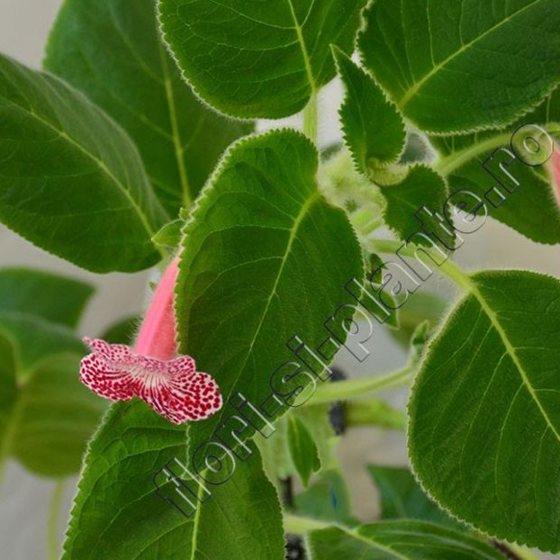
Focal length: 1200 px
From the camera, how far is pixel 204,85?
Answer: 28.3 cm
Depth estimate for the fuzzy stem at pixel 483,149, please.
Answer: 31.7 cm
Depth reading at the green leaf at pixel 263,262?
Answer: 25.7 cm
Let me check the distance from the large oval leaf at pixel 537,415 to the green leaf at pixel 263,262.
Answer: 8.5 cm
Under 10 cm from the camera, the large oval leaf at pixel 537,415?
Answer: no
